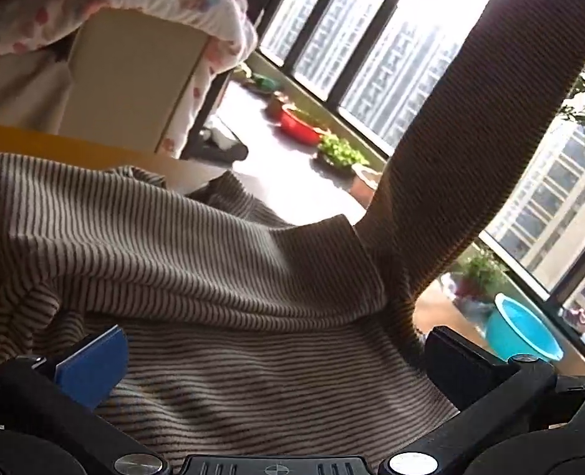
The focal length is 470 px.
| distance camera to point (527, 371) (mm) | 92 |
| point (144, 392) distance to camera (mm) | 194 |
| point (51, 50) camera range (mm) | 671 |
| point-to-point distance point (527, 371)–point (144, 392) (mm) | 161 |
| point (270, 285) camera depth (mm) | 298 |
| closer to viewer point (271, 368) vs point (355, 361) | point (271, 368) |
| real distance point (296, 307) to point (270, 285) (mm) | 22 |
